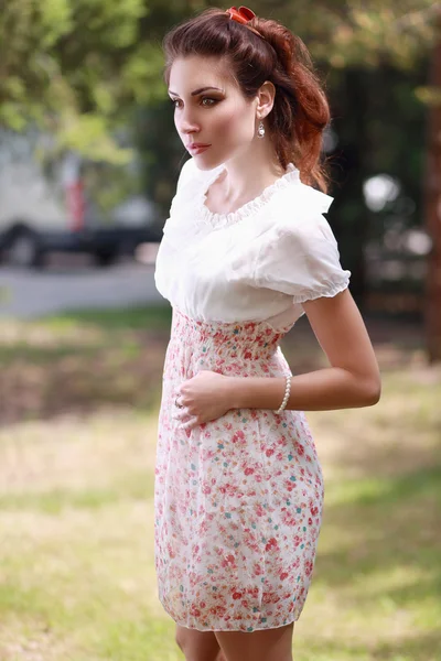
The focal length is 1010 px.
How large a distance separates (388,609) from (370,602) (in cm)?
19

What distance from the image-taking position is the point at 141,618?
179 inches

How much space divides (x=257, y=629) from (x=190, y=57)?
4.11 ft

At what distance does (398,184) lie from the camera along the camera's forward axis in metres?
15.4

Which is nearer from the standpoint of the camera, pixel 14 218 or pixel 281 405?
pixel 281 405

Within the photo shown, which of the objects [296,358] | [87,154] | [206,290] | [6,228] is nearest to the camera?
[206,290]

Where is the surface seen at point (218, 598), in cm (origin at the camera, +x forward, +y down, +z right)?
(220, 59, 0)

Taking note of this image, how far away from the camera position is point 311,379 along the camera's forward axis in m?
2.17

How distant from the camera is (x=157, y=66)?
8867 mm

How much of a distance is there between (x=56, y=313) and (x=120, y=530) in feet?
35.2

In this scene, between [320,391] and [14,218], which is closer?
[320,391]

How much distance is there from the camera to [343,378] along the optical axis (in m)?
2.15

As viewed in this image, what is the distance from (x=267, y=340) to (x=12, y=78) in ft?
17.1

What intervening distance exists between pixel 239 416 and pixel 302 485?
217mm

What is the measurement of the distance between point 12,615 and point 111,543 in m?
2.01

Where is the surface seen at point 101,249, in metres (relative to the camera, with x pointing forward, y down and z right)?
(24.31, -1.96, -2.86)

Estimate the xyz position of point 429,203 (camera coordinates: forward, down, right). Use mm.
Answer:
(11750, -1487, 2439)

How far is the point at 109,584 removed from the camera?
5211 millimetres

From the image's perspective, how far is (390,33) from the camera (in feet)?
30.6

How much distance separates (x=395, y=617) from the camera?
16.4 feet

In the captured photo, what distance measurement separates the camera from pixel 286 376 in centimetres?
226

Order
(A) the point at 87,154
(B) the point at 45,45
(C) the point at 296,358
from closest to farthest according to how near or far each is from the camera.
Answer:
(B) the point at 45,45 < (A) the point at 87,154 < (C) the point at 296,358

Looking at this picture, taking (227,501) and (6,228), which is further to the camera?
(6,228)
